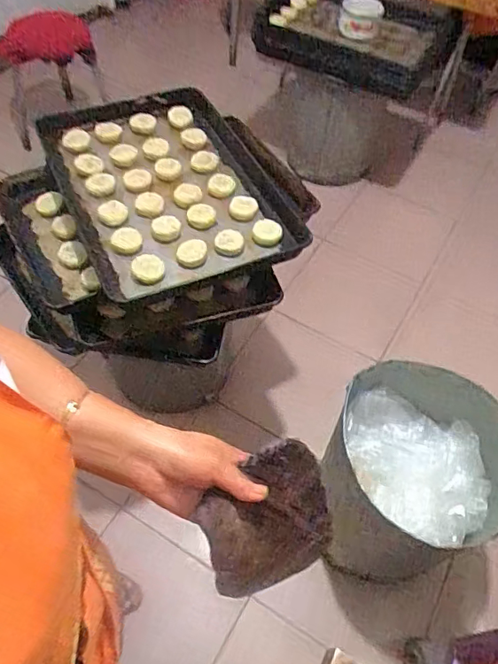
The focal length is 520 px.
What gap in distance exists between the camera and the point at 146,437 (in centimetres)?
45.6

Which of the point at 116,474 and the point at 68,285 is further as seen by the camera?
the point at 68,285

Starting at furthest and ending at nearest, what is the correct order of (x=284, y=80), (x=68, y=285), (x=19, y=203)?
(x=284, y=80) > (x=19, y=203) > (x=68, y=285)

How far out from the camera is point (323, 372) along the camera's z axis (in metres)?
1.791

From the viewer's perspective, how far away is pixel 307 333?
1.835 meters

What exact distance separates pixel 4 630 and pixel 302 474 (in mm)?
323

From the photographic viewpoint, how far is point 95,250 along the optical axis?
1017 mm

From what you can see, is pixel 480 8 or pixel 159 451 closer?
pixel 159 451

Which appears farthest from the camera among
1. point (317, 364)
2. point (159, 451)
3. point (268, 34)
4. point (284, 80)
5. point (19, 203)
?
point (284, 80)

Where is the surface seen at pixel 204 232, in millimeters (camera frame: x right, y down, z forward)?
(-90, -201, 1049)

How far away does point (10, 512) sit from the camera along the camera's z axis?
25.2 cm

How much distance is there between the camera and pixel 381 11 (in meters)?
1.860

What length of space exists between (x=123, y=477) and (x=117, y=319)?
592 millimetres

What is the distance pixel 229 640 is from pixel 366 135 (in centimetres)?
180.2

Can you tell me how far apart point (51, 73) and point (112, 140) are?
1272 millimetres

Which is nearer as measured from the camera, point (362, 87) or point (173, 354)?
point (173, 354)

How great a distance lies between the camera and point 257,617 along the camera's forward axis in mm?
1266

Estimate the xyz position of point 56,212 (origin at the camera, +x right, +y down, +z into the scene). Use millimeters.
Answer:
(-411, -256, 1109)

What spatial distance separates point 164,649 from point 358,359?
1.019 m

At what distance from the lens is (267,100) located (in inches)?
99.18

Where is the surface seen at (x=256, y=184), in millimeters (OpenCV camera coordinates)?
(17, -334, 1176)

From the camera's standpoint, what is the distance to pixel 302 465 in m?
0.512

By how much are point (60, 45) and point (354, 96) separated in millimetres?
1222
